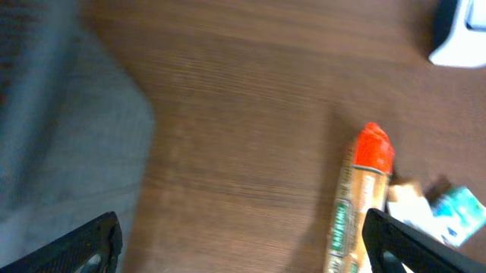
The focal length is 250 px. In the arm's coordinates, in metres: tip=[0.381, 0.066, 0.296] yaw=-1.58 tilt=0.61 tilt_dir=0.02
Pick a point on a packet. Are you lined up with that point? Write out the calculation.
Packet: pixel (370, 154)
Spot straight below the gripper: (247, 186)
Gap right in the picture ~ 0.174 m
Gap up in the picture ~ 0.050 m
Picture right, in the arm's axes = (cos(yaw), sin(yaw)) = (cos(-1.58), sin(-1.58)) = (-0.009, -1.000)
Picture up, in the arm's axes = (-sin(yaw), cos(yaw)) = (1.000, -0.009)
Move = gap right * picture right + gap up * picture up = 0.174 * (-0.009, -1.000) + 0.050 * (1.000, -0.009) = (0.048, -0.174) m
New position = tip + move = (0.381, 0.066) + (0.048, -0.174) = (0.429, -0.108) m
Distance to move = sqrt(0.048**2 + (-0.174)**2) = 0.180 m
Lined up (within 0.02 m)? 0.180 >= 0.02, so no
